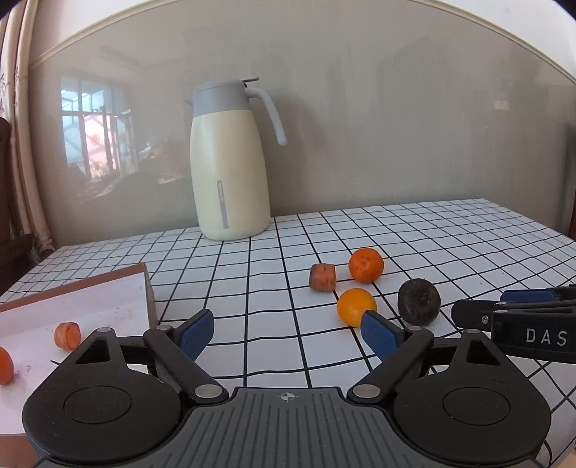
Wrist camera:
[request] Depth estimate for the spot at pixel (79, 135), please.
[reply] 0.460 m.
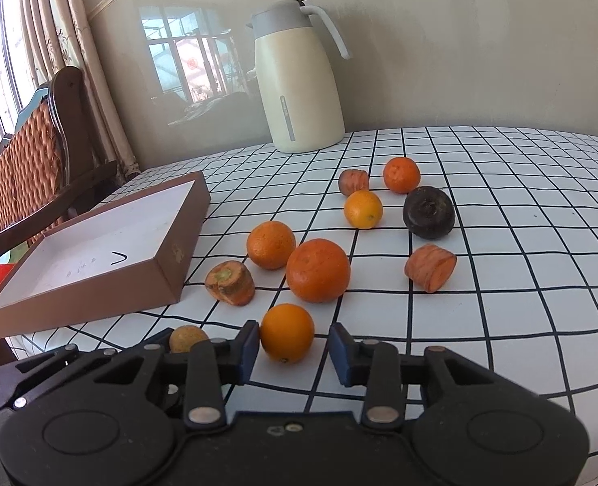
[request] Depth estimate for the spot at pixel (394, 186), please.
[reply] 0.296 m.
